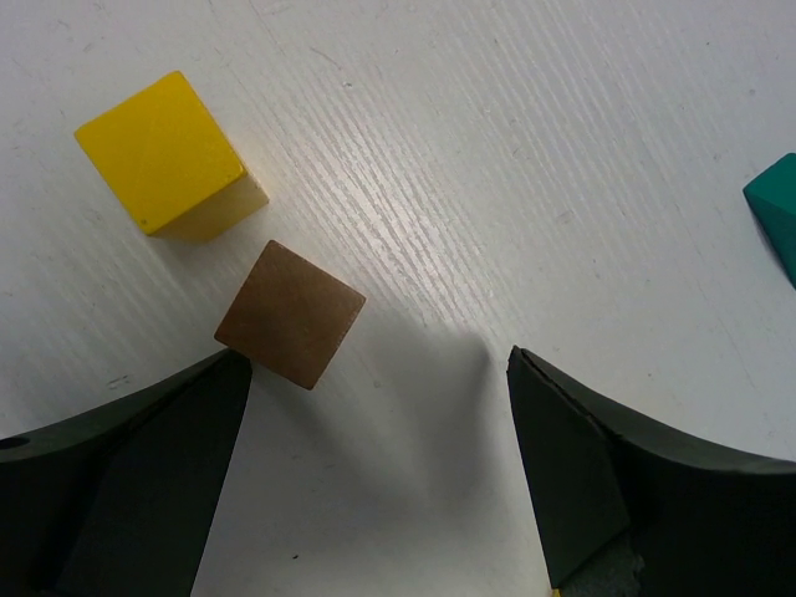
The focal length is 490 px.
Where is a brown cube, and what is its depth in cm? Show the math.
Location: (290, 314)
Opposite edges: (240, 287), (338, 346)
Span in pixels = √((338 - 240)² + (346 - 287)²) = 114 px
Physical span ≈ 2.4 cm
Distance = focal length × physical span / span in pixels = 490 × 2.4 / 114 = 10.3 cm
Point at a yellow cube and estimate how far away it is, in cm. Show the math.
Location: (169, 156)
Opposite edges: (119, 201), (222, 132)
Span in pixels = √((222 - 119)² + (201 - 132)²) = 124 px
Physical span ≈ 2.4 cm
Distance = focal length × physical span / span in pixels = 490 × 2.4 / 124 = 9.5 cm
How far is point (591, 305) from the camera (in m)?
0.171
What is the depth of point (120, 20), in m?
0.138
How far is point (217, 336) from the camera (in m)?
0.102
